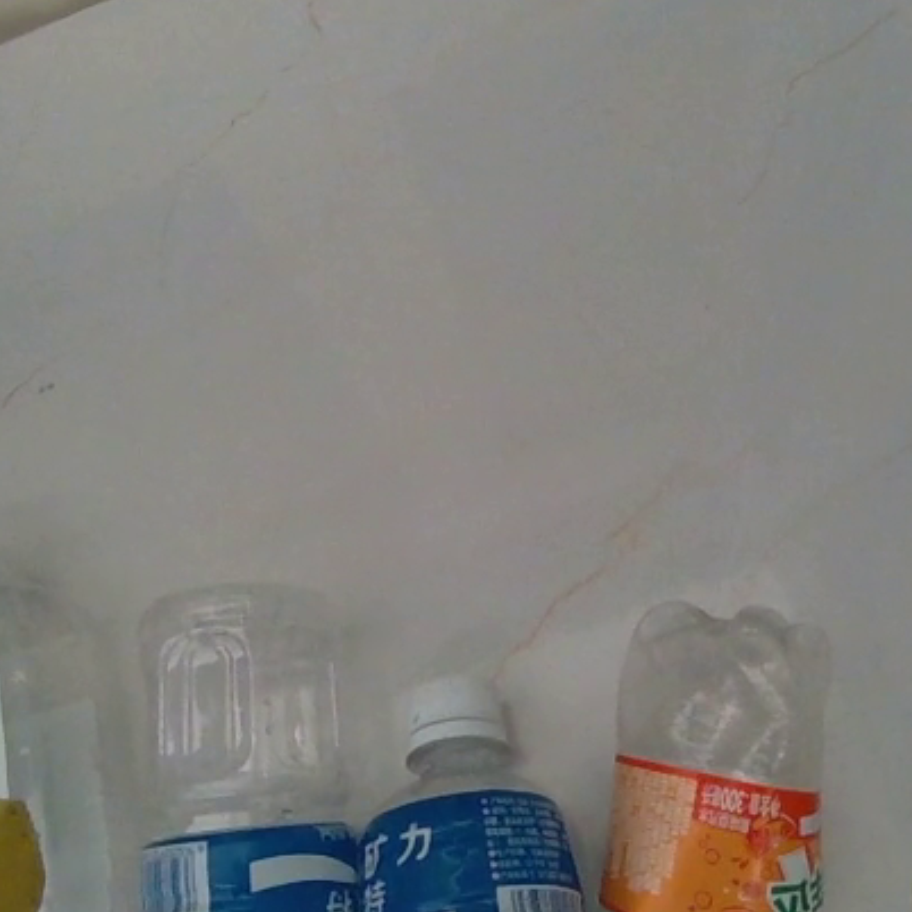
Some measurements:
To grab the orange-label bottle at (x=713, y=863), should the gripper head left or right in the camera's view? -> Right
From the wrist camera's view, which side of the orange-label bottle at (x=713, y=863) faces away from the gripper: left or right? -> Right
